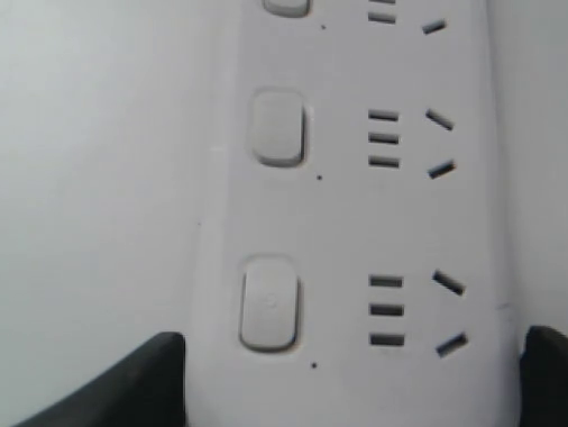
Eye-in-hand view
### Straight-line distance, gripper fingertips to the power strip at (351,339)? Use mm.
Roughly 13 millimetres.

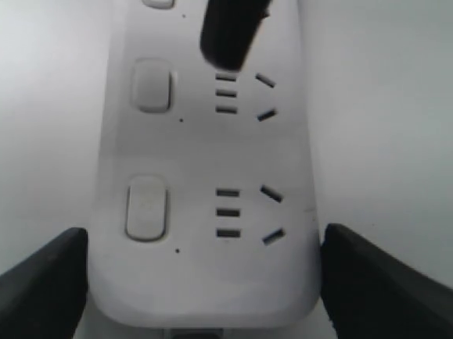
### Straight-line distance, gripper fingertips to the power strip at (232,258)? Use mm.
Roughly 10 millimetres.

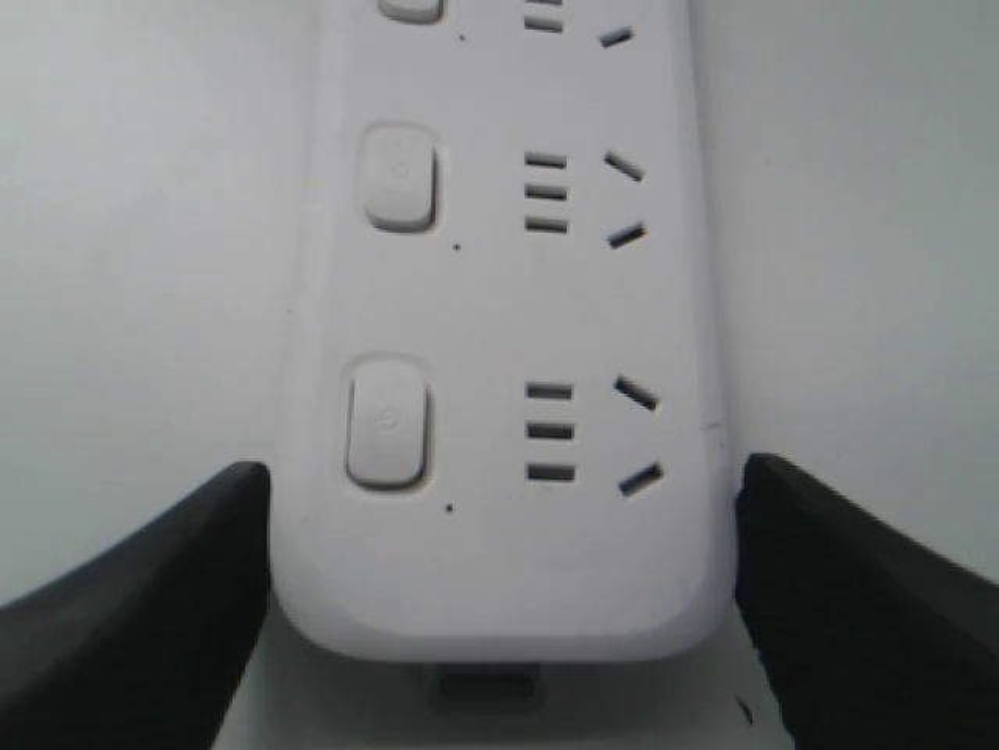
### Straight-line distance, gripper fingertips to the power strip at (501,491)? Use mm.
Roughly 11 millimetres.

